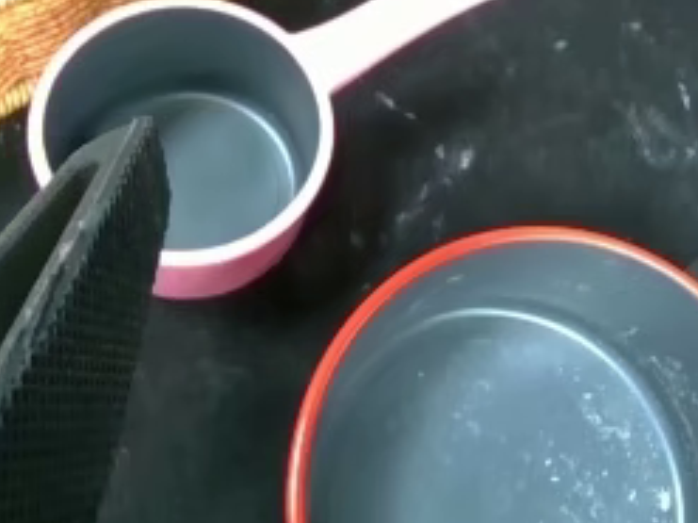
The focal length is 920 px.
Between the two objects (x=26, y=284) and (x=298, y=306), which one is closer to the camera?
(x=26, y=284)

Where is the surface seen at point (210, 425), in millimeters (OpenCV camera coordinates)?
(-43, 51, 300)

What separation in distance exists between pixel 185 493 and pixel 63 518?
20.6 centimetres

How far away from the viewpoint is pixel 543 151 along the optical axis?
0.344 metres

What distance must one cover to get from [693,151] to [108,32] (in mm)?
225

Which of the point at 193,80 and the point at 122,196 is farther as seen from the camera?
the point at 193,80

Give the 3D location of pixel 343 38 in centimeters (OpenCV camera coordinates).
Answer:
(-0.1, -7.1, 28.8)

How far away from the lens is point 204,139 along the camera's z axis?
327mm

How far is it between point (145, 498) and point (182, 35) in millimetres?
145

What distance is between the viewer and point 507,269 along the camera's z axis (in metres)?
0.286

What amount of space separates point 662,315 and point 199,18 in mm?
174

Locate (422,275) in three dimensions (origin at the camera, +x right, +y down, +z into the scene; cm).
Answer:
(2.1, 0.4, 25.5)

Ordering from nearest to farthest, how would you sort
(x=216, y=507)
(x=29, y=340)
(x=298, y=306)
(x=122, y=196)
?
(x=29, y=340)
(x=122, y=196)
(x=216, y=507)
(x=298, y=306)

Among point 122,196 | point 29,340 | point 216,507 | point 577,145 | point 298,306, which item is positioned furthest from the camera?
point 577,145

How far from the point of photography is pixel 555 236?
26.3cm

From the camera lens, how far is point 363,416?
30.7cm

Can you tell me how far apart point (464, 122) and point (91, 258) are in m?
0.259

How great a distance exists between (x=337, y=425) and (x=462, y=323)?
2.15 inches

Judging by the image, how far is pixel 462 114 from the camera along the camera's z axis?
1.131ft

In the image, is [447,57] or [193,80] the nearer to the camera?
[193,80]

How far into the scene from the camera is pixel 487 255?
26.7 cm

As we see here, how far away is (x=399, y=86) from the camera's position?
34.5 centimetres

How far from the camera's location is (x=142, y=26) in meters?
0.287
